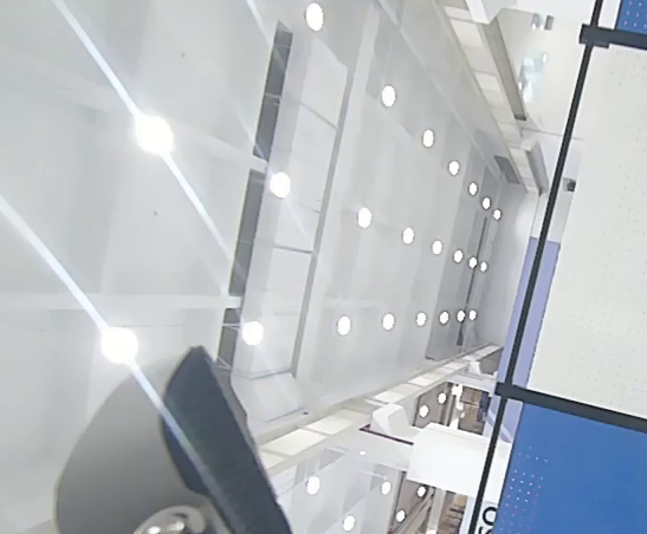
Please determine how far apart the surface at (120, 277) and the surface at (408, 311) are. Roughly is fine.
Straight-line distance, the surface at (120, 277) to the surface at (408, 311): 6.4 meters.
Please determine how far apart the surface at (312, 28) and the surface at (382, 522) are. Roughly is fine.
Straight-line distance, the surface at (312, 28) to the surface at (382, 522): 8.9 meters.
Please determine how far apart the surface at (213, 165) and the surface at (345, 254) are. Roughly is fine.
Straight-line distance, the surface at (213, 165) to the surface at (345, 254): 3.5 meters.
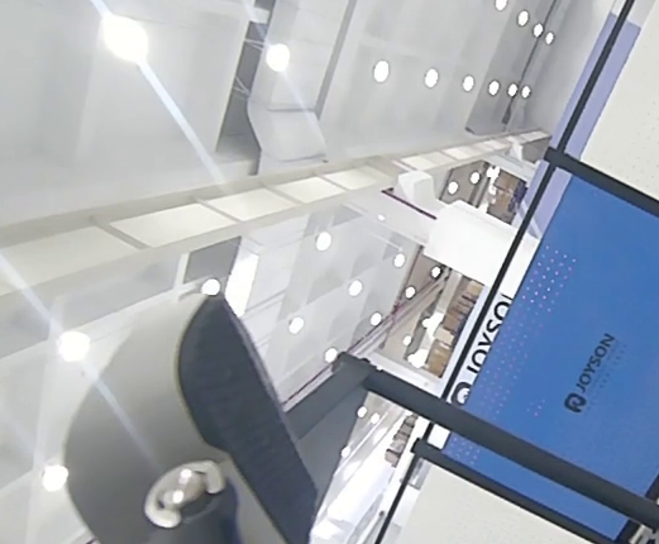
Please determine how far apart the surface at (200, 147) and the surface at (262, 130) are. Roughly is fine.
Straight-line distance, the surface at (200, 147) to the surface at (262, 130): 1.1 meters.
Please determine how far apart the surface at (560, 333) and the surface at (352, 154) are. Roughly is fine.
Straight-line distance, the surface at (560, 333) to the surface at (352, 154): 9.8 meters.
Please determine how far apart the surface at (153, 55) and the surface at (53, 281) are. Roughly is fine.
Straight-line distance, the surface at (153, 55) to the surface at (53, 281): 3.0 meters.
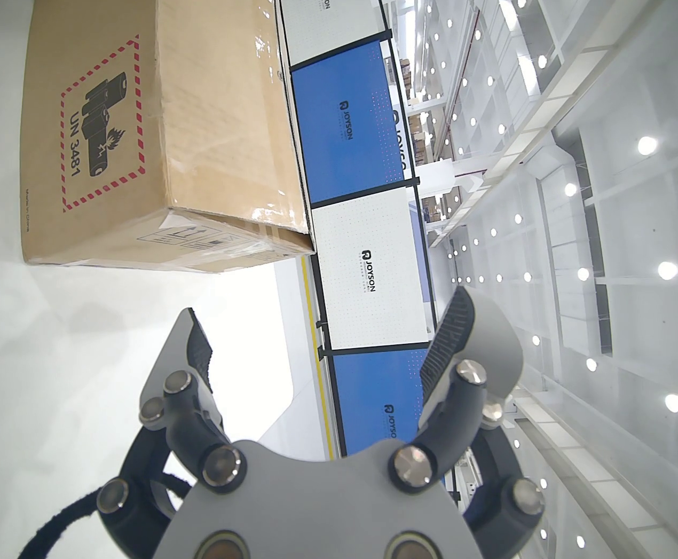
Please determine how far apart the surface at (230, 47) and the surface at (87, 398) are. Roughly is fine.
Straight-line distance, the surface at (230, 47) to the surface at (87, 398): 0.3 meters.
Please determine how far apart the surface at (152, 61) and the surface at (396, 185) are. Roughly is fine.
Straight-line distance, the surface at (152, 61) to the surface at (396, 185): 2.5 meters.
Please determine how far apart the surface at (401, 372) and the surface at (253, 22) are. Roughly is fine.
Straight-line distance, the surface at (401, 372) to the surface at (253, 22): 2.5 meters.
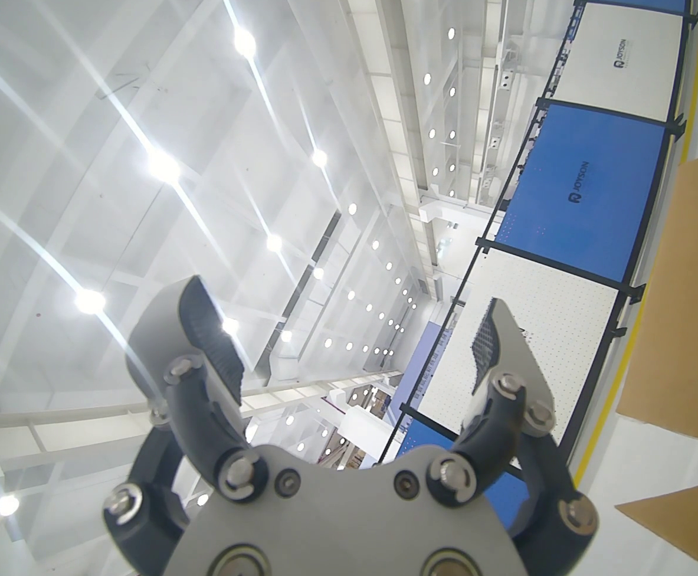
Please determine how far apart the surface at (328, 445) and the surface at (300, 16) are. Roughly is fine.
Straight-line distance, the surface at (328, 445) to the surface at (300, 16): 14.8 meters.
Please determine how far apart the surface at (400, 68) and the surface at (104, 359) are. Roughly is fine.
Straight-line distance, the surface at (400, 68) to the surface at (104, 359): 11.0 meters.
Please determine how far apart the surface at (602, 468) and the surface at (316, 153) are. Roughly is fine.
Straight-line distance, the surface at (602, 468) to the surface at (316, 153): 8.9 meters.
